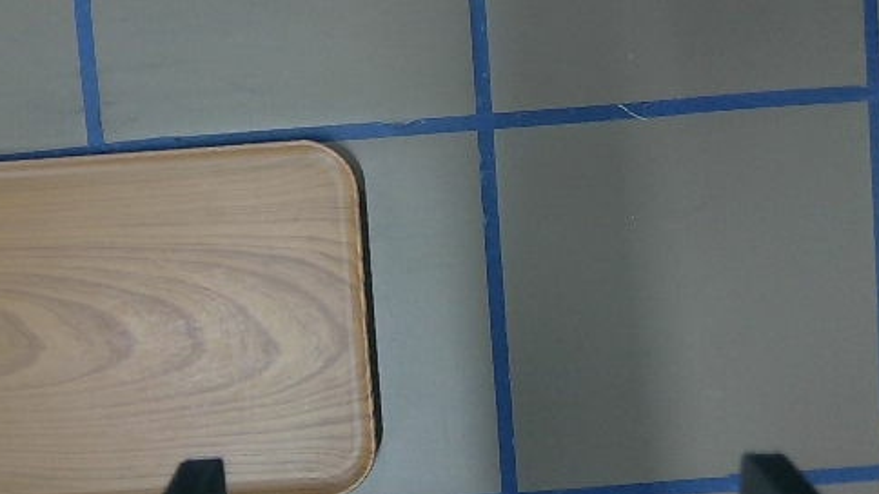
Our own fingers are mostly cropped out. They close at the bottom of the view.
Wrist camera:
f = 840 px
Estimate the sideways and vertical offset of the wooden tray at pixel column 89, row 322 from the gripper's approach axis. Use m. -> Left 0.218 meters; down 0.077 meters.
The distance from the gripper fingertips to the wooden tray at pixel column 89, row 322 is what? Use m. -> Roughly 0.431 meters.
